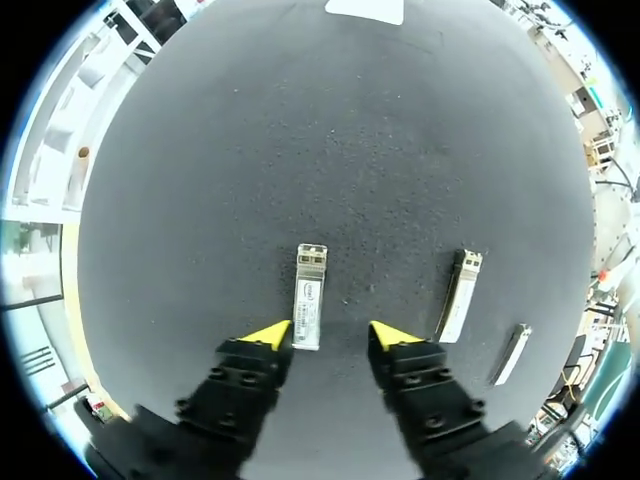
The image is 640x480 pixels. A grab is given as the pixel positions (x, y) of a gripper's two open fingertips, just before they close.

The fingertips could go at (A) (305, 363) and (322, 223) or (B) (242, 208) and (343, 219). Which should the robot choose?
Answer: A

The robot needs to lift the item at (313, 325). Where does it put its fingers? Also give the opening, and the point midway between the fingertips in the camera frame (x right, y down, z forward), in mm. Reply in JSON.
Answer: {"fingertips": [[278, 278], [340, 312]], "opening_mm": 37, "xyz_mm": [-11, 26, 105]}

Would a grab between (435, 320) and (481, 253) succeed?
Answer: No

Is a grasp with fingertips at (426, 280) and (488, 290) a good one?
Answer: Yes

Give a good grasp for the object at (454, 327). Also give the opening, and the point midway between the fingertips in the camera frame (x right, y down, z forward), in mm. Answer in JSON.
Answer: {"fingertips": [[430, 287], [480, 304]], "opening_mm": 43, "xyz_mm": [76, 31, 106]}

